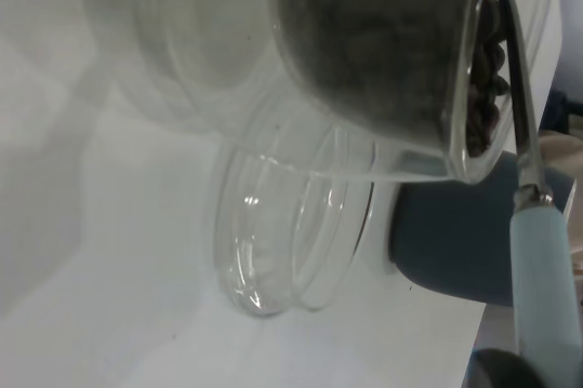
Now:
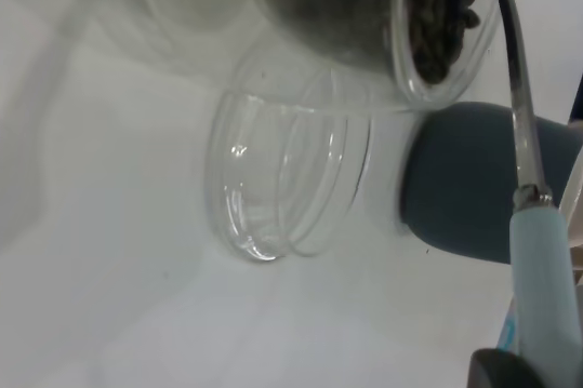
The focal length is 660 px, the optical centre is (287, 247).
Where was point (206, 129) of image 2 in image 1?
[218, 184]
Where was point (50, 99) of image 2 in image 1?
[68, 163]
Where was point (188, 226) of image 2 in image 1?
[197, 284]
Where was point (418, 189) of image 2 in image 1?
[412, 234]
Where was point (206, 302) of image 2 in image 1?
[210, 360]
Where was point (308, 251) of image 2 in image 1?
[309, 300]
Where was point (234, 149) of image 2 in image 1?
[247, 199]
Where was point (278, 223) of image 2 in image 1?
[282, 274]
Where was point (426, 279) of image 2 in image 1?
[414, 319]
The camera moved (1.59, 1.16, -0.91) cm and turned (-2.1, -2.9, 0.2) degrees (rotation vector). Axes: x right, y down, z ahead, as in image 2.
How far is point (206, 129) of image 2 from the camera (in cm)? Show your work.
Match in image 1: (218, 184)
Lens distortion: small
Without the rotation = (218, 184) rotated by (2.1, 2.9, -0.2) degrees = (251, 160)
Parallax in x = 251 - 206 = 45 px
Pixels from centre = 251 - 287 = -36 px
Depth = (focal length * move right - pixels from centre * move ahead) / parallax = (660 * 1.59 - (-36) * (-0.91)) / 45 = (1049.4 - 32.76) / 45 = 1016.64 / 45 = 22.6 cm
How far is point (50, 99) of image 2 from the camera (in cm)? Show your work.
Match in image 1: (68, 163)
Lens distortion: small
Without the rotation = (68, 163) rotated by (2.1, 2.9, -0.2) degrees = (103, 140)
Parallax in x = 103 - 50 = 53 px
Pixels from centre = 103 - 287 = -184 px
Depth = (focal length * move right - pixels from centre * move ahead) / parallax = (660 * 1.59 - (-184) * (-0.91)) / 53 = (1049.4 - 167.44) / 53 = 881.96 / 53 = 16.6 cm
